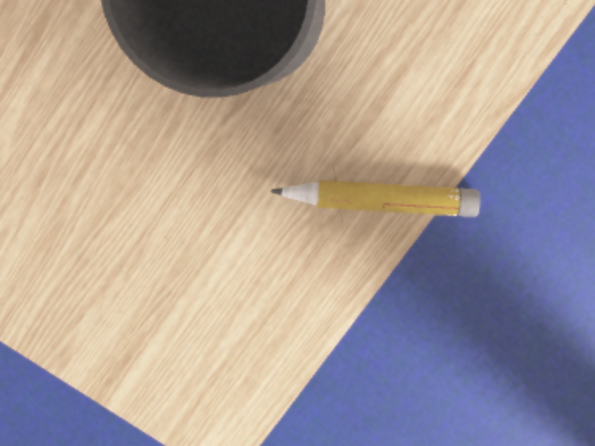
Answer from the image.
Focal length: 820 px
How far into the scene is the spot at pixel (278, 123), counting from the camera? -> 17.1 inches.
What's the camera's distance to the marker at (386, 197)? -> 16.7 inches.
8 inches — is the spot at pixel (129, 145) closer than that to the camera? -> No.
how far away is the spot at pixel (164, 110) from the camera in this shot -> 17.2 inches.
The marker at (386, 197) and the spot at pixel (278, 123): distance? -> 2.7 inches.
